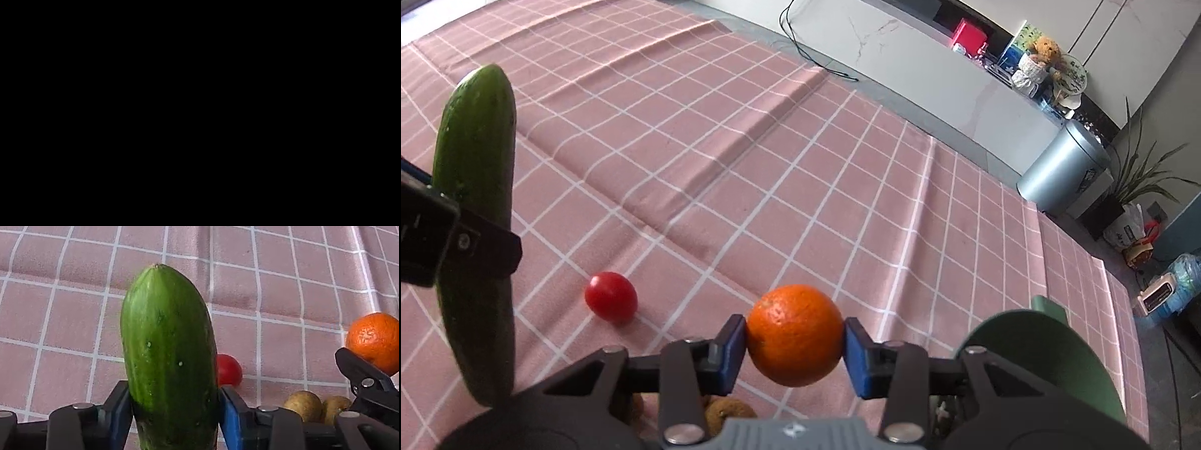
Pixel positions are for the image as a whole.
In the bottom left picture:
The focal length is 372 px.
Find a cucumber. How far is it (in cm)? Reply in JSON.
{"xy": [168, 364], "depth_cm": 11.0}
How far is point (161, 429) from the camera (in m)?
0.120
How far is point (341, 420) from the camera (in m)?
0.091
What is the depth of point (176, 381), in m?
0.112
